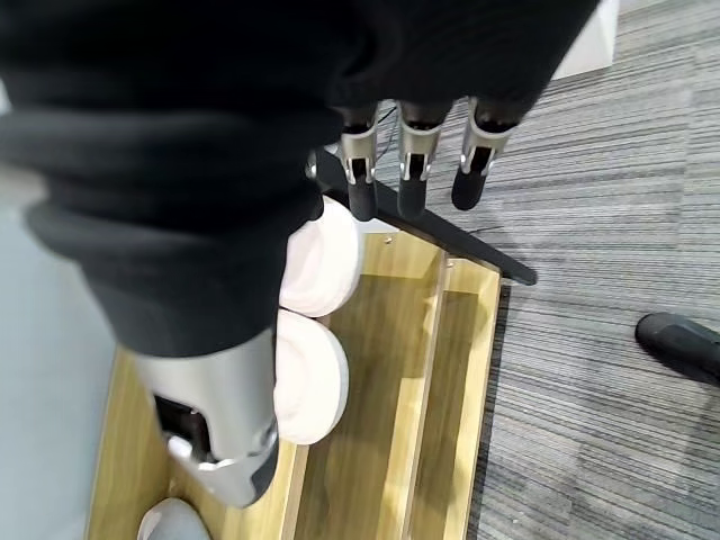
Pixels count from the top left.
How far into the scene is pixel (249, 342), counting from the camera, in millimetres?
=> About 50 mm.
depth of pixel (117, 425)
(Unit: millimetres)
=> About 340 mm.
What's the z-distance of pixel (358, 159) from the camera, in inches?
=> About 5.4 in.
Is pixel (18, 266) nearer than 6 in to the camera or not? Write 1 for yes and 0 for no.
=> 0
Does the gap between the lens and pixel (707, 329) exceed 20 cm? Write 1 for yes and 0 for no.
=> 1
